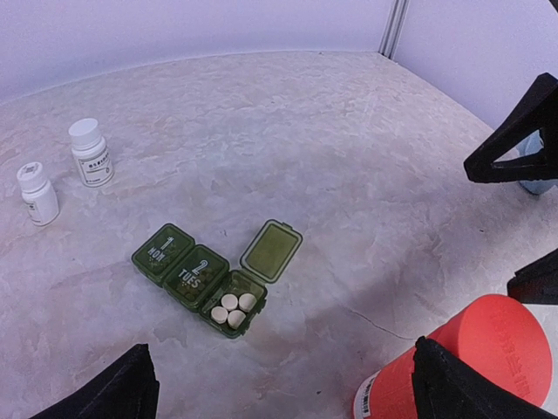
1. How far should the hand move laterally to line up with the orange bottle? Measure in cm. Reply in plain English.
Roughly 7.4 cm to the right for the orange bottle.
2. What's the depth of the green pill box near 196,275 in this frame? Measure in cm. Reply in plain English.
Estimated at 18.5 cm.
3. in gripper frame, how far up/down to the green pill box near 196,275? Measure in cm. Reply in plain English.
The up/down offset of the green pill box near 196,275 from the tool axis, in the gripper's frame, is 3.1 cm down.
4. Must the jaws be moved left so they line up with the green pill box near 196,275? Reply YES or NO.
YES.
